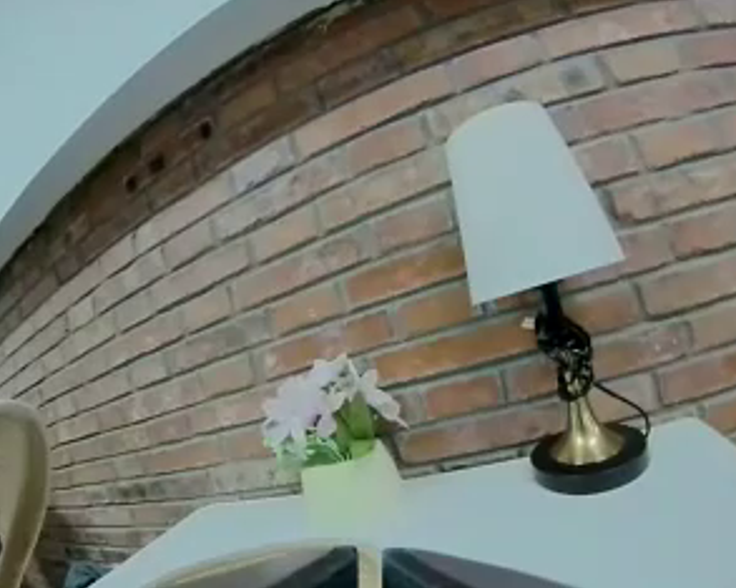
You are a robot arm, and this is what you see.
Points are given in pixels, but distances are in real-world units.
How far do you reckon point (689, 197) is from point (611, 182)?

~10.5 cm

How far do you reckon point (405, 300) is from point (300, 486)?

~35.2 cm

How far do you reckon point (54, 579) is from point (209, 64)?

~171.5 cm

Which is further off, point (659, 461) or point (405, 300)?

point (405, 300)

Out of point (611, 182) and point (209, 64), which is closer in?

point (611, 182)

point (300, 486) vs point (689, 197), which is further away

point (300, 486)

Please tell me the depth of point (54, 579) as seen from the camera.

~91.2 cm

